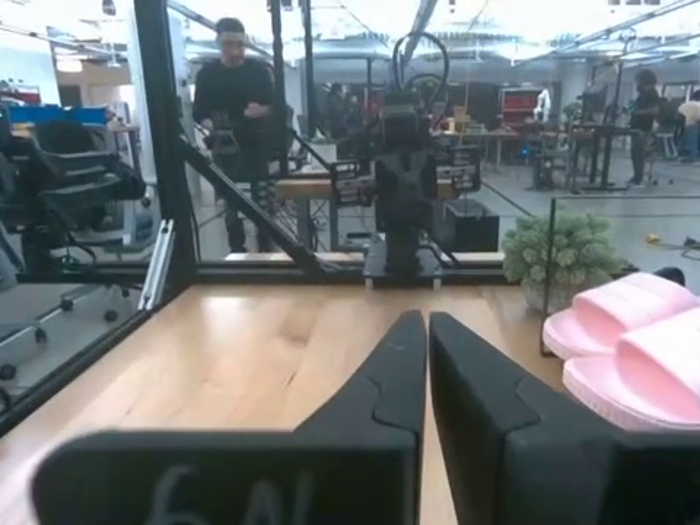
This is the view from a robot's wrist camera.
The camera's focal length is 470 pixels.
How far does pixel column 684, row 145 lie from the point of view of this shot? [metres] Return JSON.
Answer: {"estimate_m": 4.159}
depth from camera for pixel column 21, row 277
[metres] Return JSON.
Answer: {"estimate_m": 0.835}
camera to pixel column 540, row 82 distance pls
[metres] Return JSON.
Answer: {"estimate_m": 4.251}
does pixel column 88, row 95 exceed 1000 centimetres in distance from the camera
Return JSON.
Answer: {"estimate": false}
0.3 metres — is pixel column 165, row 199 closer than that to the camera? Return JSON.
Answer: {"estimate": false}
